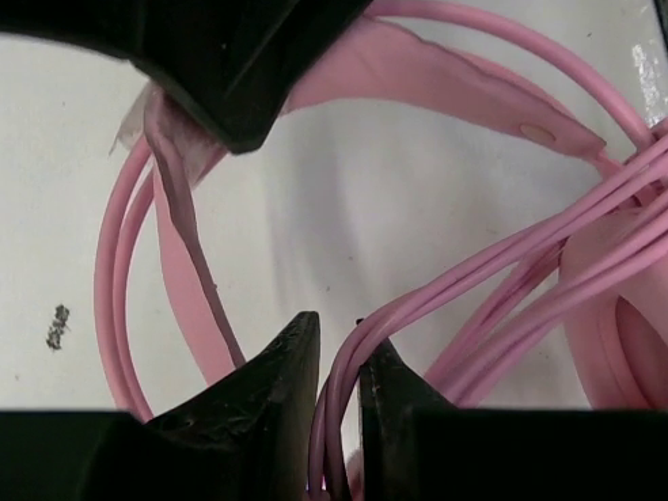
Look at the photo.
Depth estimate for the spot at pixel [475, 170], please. 299 mm
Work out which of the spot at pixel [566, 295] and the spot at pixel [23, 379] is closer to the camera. The spot at pixel [566, 295]
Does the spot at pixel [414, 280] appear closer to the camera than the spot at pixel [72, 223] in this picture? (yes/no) Yes
